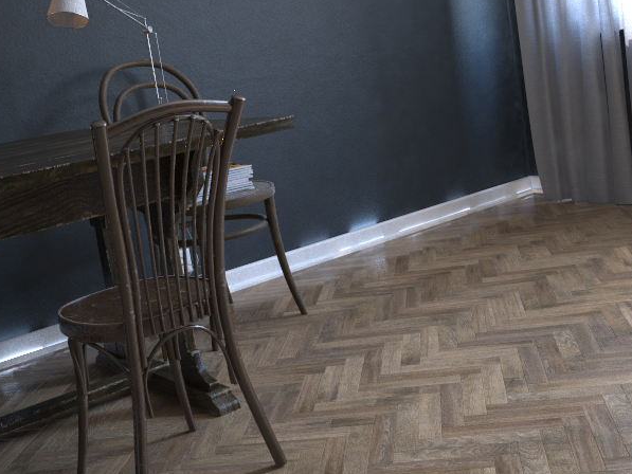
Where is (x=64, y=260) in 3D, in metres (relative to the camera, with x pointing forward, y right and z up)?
(3.20, -0.86, -0.08)

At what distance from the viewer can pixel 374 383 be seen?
245cm

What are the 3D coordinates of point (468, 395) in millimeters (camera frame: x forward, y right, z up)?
(2288, 365, -379)

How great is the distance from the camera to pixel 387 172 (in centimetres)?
408

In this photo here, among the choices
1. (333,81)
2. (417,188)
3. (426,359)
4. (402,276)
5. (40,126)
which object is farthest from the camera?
(417,188)

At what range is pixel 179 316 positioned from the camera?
1895 mm

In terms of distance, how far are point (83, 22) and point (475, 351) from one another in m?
1.43

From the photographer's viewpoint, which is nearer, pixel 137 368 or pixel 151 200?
pixel 137 368

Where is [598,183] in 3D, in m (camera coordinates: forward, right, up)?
(4.12, 1.23, 0.23)

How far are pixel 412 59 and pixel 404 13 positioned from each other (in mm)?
206

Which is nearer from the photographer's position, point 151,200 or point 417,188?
point 151,200

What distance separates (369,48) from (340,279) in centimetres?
107

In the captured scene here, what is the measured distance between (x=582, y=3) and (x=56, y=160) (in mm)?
2718

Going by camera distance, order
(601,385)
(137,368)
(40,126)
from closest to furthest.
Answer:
(137,368) → (601,385) → (40,126)

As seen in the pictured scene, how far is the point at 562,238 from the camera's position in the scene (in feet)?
12.0

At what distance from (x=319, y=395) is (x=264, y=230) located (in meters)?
1.36

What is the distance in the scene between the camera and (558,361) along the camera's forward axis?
2.42m

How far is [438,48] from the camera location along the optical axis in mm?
4219

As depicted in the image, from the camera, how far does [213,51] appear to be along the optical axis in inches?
138

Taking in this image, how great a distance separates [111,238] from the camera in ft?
5.79

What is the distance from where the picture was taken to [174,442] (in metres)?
2.27

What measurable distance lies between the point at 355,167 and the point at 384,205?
0.78ft

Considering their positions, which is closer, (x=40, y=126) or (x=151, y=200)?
(x=151, y=200)
